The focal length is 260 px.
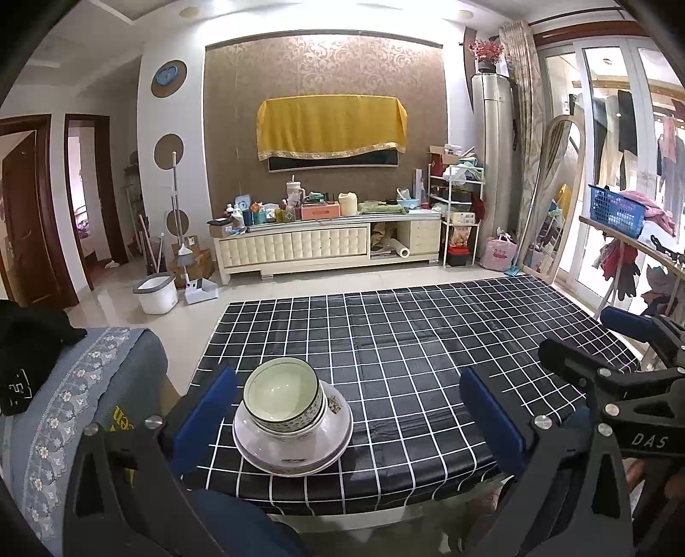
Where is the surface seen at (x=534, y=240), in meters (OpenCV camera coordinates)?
(1.719, -0.428, 1.934)

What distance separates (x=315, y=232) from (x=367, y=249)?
1.332ft

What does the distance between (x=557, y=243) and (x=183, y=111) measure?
381.4cm

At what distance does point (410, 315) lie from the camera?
66.7 centimetres

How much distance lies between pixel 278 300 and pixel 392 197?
1650 mm

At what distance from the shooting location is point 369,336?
23.63 inches

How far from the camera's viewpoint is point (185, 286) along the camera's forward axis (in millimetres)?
1680

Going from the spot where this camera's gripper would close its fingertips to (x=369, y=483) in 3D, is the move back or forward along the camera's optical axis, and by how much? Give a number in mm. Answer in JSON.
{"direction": "forward", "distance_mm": 157}

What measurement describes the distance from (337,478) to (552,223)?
296.4cm

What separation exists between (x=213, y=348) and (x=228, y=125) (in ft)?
6.196

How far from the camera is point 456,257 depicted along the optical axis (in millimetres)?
1967

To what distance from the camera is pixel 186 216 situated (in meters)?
1.866

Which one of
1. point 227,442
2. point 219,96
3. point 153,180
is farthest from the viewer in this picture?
point 153,180

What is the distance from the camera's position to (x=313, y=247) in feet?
6.041

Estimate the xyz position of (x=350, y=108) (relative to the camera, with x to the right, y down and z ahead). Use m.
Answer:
(0.032, -1.361, 1.670)

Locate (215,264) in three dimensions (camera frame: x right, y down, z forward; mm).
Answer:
(-1143, -197, 2079)

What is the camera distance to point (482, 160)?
176.7cm

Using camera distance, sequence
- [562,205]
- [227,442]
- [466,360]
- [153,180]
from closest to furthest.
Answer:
[227,442] < [466,360] < [153,180] < [562,205]

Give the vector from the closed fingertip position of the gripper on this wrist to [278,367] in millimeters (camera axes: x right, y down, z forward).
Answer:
(-95, 78, 218)

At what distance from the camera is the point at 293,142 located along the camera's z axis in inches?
67.89

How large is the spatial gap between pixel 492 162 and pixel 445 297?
5.472 feet

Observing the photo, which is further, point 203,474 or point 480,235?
point 480,235

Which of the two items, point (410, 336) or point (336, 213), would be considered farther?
point (336, 213)

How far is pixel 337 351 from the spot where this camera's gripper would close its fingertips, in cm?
43.9

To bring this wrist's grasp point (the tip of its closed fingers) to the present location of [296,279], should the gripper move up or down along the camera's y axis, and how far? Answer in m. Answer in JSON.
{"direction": "up", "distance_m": 0.090}

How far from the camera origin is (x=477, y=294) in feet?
2.479
